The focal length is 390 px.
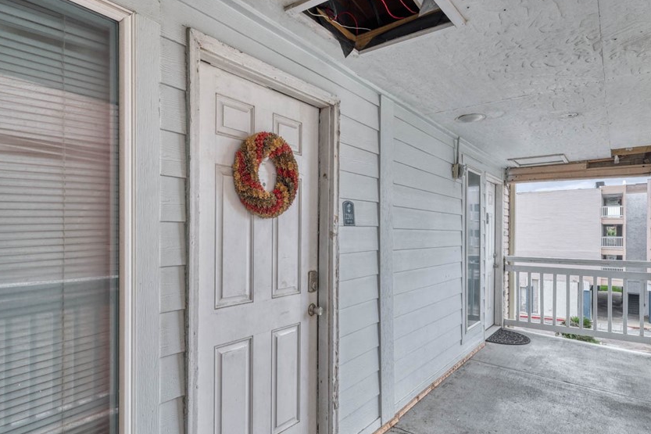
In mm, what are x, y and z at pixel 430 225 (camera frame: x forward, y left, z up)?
(3242, -862, -75)

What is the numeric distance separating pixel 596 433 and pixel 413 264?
1588 mm

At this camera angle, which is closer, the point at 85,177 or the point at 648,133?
the point at 85,177

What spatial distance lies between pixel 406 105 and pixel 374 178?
0.74 meters

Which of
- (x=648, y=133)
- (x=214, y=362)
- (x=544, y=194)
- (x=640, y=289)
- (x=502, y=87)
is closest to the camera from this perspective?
(x=214, y=362)

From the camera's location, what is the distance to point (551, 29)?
1799 millimetres

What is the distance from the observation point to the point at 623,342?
5.09 meters

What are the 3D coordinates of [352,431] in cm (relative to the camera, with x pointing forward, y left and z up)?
(224, -15, -126)

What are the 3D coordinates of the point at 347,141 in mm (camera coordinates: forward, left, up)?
(2257, -123, 427)

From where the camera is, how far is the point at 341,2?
1766mm

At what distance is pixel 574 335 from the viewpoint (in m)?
5.25

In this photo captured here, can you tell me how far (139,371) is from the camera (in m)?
1.24

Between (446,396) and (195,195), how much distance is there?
2.65 metres

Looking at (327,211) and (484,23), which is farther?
(327,211)

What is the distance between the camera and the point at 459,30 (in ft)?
5.89

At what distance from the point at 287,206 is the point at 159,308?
2.56 feet

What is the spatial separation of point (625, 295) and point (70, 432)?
5.43 m

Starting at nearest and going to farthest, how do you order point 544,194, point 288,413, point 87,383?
1. point 87,383
2. point 288,413
3. point 544,194

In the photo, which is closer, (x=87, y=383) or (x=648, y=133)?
(x=87, y=383)

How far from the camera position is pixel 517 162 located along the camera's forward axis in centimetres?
505

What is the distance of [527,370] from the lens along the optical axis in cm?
364

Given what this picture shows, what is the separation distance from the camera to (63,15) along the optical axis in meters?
1.13

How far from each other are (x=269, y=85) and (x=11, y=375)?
1.47 metres
